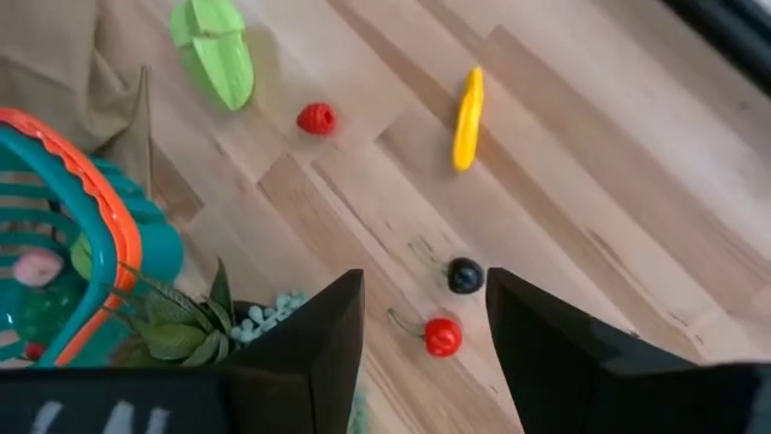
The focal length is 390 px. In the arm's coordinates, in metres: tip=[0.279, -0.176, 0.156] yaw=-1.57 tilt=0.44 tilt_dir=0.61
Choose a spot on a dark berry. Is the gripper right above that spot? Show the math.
Dark berry: pixel (465, 276)
Going straight down, the gripper lands at: (470, 244)
Offset right in the image ~ -0.002 m
Offset up in the image ~ -0.019 m
Image right, in the arm's axes = (cos(yaw), sin(yaw)) = (cos(-1.57), sin(-1.57)) = (0.001, -1.000)
Image up, in the arm's axes = (-sin(yaw), cos(yaw)) = (1.000, 0.001)
Move = offset right * image right + offset up * image up = -0.002 * (0.001, -1.000) + (-0.019) * (1.000, 0.001) = (-0.019, 0.002) m
New position = tip + move = (0.279, -0.176) + (-0.019, 0.002) = (0.260, -0.174) m
Length of the move = sqrt((-0.019)**2 + 0.002**2) = 0.019 m
Lined up (within 0.02 m)? 0.019 < 0.02, so yes
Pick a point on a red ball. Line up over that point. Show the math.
Red ball: pixel (442, 335)
Going straight down, the gripper lands at: (470, 244)
Offset right in the image ~ -0.017 m
Offset up in the image ~ -0.060 m
Image right, in the arm's axes = (cos(yaw), sin(yaw)) = (cos(-1.57), sin(-1.57)) = (0.001, -1.000)
Image up, in the arm's axes = (-sin(yaw), cos(yaw)) = (1.000, 0.001)
Move = offset right * image right + offset up * image up = -0.017 * (0.001, -1.000) + (-0.060) * (1.000, 0.001) = (-0.060, 0.017) m
New position = tip + move = (0.279, -0.176) + (-0.060, 0.017) = (0.219, -0.159) m
Length of the move = sqrt((-0.060)**2 + 0.017**2) = 0.062 m
Lined up to begin with (within 0.02 m)? 0.062 >= 0.02, so no
